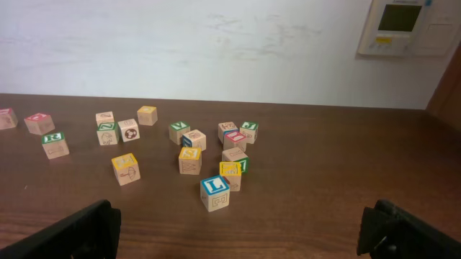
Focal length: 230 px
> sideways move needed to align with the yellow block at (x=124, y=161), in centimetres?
left: 15.3 cm
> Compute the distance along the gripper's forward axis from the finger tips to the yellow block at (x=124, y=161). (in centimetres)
about 21.6 cm
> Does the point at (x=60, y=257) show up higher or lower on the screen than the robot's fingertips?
lower
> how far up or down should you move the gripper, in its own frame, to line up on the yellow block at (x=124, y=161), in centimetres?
down: 11.3 cm
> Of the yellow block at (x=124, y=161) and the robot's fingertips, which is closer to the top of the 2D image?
the yellow block at (x=124, y=161)
